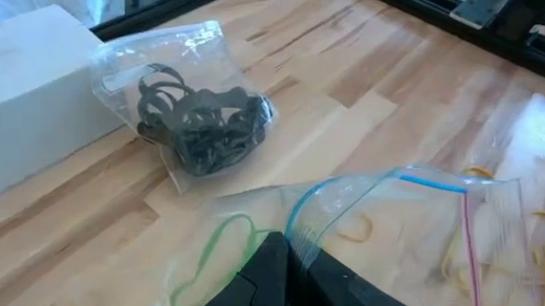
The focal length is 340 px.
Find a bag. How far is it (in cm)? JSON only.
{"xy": [171, 84], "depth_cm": 31.0}
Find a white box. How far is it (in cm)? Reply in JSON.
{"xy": [5, 110], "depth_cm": 24.9}
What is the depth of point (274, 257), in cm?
8.4
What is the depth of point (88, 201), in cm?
29.5
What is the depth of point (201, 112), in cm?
29.4
